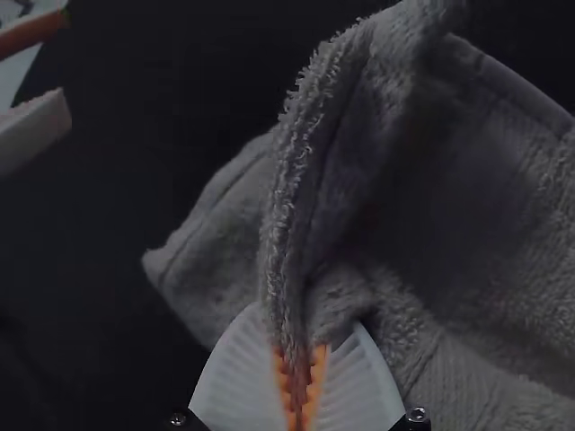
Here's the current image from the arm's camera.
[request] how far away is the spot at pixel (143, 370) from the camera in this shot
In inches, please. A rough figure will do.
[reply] Approx. 9 inches.
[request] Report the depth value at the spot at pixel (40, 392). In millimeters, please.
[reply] Approx. 271 millimeters.
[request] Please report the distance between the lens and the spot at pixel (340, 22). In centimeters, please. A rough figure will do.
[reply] Approx. 21 centimeters.
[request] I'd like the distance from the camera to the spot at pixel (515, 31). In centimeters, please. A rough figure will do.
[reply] Approx. 17 centimeters.
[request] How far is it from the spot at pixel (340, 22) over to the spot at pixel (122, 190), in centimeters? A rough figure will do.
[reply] Approx. 15 centimeters.
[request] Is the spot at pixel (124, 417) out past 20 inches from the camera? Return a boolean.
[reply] False
